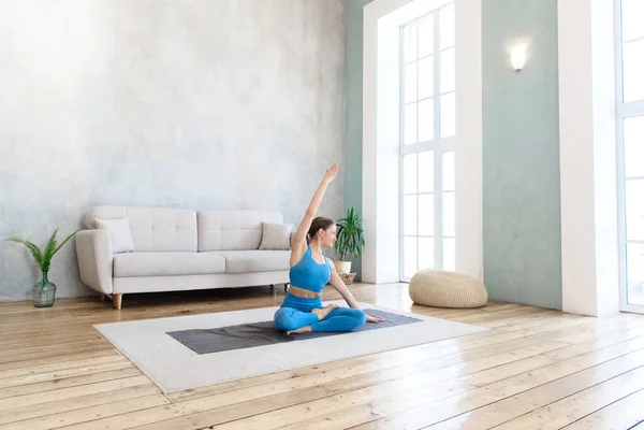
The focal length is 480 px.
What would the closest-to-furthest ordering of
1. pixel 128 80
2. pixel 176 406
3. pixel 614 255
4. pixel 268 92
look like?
pixel 176 406, pixel 614 255, pixel 128 80, pixel 268 92

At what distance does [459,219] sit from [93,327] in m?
3.49

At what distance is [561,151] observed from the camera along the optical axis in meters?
4.04

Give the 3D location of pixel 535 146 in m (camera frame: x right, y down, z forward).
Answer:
(1.92, -0.62, 4.30)

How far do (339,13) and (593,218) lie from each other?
14.6ft

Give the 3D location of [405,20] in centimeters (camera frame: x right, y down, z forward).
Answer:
(106, -248, 608)

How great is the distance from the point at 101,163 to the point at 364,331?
3342 millimetres

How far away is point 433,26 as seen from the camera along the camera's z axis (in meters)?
5.78

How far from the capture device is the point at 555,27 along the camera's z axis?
13.6 feet

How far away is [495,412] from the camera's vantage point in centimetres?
176

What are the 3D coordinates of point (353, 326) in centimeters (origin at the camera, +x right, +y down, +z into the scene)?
(20, 70, 302)

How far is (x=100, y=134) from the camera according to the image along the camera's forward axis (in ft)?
16.0

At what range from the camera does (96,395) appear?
1919 mm

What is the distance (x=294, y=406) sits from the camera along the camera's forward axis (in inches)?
70.7

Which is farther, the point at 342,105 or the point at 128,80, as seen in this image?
the point at 342,105

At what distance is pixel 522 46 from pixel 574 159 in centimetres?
120

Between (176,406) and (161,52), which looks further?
(161,52)

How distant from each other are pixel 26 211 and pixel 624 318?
5264 millimetres

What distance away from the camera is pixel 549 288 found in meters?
4.16

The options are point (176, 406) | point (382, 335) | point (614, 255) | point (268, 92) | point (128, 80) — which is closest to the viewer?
point (176, 406)

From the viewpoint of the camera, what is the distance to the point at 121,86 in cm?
500

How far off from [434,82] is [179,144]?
10.1 ft

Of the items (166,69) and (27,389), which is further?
(166,69)
